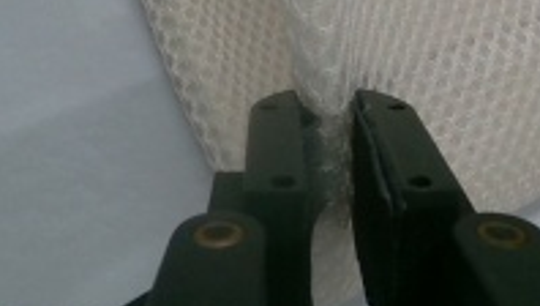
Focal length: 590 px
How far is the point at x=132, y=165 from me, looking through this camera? About 14.0 cm
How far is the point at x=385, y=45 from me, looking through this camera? About 17.3 cm
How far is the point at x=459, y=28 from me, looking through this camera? About 18.2 cm
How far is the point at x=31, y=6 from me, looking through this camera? About 14.5 cm
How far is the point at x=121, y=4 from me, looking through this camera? About 15.3 cm
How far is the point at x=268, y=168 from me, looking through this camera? About 8.4 cm
